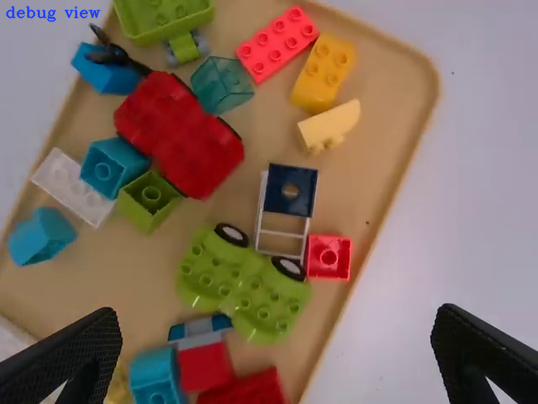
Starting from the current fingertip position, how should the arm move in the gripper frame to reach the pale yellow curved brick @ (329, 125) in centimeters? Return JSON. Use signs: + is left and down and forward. {"left_cm": -3.8, "down_cm": -1.9, "forward_cm": 16.9}
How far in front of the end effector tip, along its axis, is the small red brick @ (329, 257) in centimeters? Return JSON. {"result_cm": 13.3}
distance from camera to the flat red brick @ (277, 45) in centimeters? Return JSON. {"result_cm": 25.5}
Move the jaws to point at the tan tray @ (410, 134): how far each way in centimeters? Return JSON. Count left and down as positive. {"left_cm": -10.8, "down_cm": -0.8}
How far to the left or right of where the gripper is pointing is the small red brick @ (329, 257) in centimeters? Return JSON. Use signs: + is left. {"left_cm": -3.9}
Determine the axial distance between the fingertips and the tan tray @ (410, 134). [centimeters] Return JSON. {"result_cm": 19.3}
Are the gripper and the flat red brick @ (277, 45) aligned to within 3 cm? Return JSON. {"result": false}
